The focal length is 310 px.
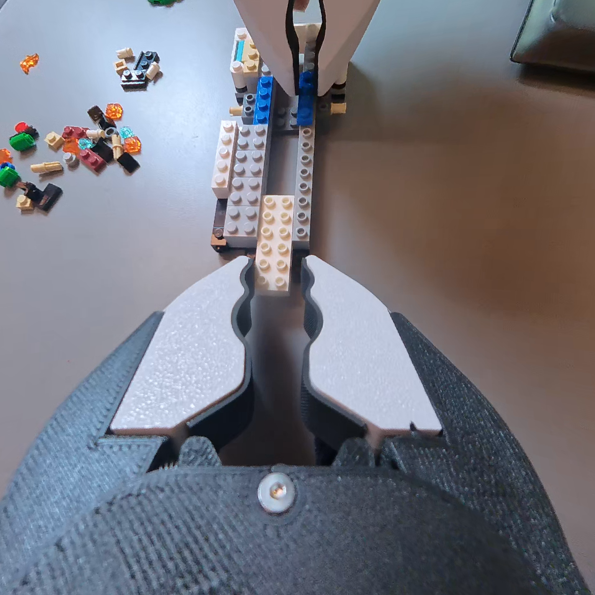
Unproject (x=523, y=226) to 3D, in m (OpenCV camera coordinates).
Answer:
(0.106, -0.034, 0.151)

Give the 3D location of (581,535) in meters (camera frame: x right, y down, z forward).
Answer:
(0.100, 0.083, 0.121)

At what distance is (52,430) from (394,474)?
6.6cm

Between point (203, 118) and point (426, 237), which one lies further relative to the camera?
point (203, 118)

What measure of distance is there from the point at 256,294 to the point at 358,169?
3.47 inches

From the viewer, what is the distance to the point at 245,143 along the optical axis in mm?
151

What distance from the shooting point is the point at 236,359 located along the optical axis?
79 millimetres

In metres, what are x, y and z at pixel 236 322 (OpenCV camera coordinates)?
(-0.019, 0.007, 0.093)

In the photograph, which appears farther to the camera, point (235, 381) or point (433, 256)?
point (433, 256)

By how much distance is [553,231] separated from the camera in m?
0.150

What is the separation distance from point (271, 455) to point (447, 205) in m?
0.143

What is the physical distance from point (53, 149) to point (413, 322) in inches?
9.13

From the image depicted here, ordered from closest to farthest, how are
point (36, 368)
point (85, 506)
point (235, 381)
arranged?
point (85, 506) < point (235, 381) < point (36, 368)

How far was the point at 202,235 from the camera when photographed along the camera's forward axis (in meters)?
0.159

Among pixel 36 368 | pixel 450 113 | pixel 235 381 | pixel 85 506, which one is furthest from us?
pixel 450 113

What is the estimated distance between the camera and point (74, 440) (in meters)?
0.059

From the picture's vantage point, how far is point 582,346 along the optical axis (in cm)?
13.7

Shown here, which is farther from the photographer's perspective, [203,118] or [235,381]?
[203,118]

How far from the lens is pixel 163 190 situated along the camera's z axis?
0.167m

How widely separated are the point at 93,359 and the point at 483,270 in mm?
189

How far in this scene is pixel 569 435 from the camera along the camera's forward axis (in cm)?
12.9

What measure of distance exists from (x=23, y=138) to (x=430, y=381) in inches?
9.85

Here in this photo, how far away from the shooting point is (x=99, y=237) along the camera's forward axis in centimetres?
16.1
